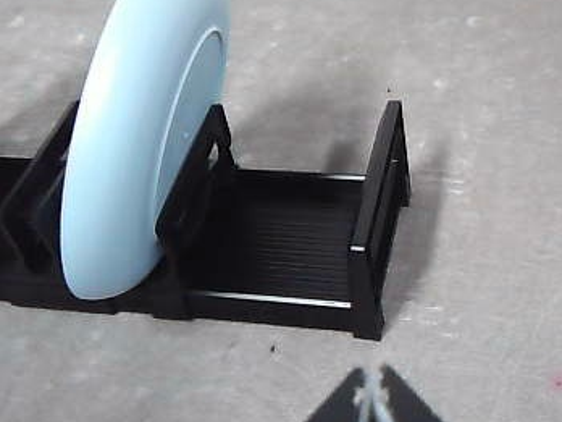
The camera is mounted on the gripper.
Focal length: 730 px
the blue plate seen at (147,109) range from camera = 327 millimeters.
the point at (401,31) z distance from camera = 613 millimeters.
viewer distance to the point at (507,324) = 396 millimeters.
the point at (244,330) distance from viewpoint = 433 millimeters.
farther object (the point at (233,353) | the point at (407,126)) = The point at (407,126).
